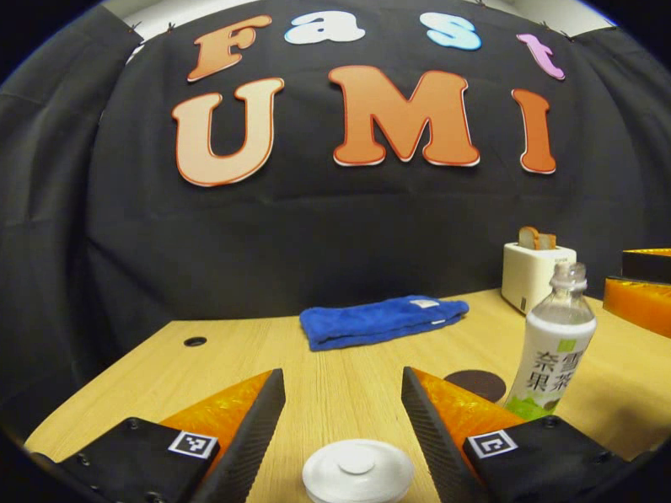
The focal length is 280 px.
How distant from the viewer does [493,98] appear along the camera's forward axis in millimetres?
528

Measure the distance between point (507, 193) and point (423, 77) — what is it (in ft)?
1.360

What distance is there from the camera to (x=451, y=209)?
609 mm

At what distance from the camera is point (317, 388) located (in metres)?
0.374

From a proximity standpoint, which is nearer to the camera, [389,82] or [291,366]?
[291,366]

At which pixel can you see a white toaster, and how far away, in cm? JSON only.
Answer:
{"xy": [535, 272], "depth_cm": 45.2}

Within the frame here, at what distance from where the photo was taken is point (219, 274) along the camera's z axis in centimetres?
66.5

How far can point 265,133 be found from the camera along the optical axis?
0.614 meters

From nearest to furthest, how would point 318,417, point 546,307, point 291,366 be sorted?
point 546,307 < point 318,417 < point 291,366

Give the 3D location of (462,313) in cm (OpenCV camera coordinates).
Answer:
(29.0, 16.1, 55.4)

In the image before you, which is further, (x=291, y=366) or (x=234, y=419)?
(x=291, y=366)

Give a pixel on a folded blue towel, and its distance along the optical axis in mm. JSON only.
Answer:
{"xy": [382, 320], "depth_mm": 545}

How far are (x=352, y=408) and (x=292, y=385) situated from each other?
116 millimetres

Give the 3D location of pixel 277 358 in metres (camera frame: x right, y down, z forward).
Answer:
(-0.113, 0.236, 0.479)

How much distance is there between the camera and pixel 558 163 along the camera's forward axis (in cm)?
53.5

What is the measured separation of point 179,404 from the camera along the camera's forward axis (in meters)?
0.300

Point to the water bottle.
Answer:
(553,339)

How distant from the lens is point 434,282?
661 mm

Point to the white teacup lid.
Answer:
(356,474)

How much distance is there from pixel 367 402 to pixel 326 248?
420 millimetres

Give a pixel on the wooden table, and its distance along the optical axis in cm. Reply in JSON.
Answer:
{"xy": [340, 356], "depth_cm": 47.7}

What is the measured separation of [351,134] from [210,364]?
660mm

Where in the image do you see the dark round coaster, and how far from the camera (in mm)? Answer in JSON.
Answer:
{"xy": [476, 384], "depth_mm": 313}
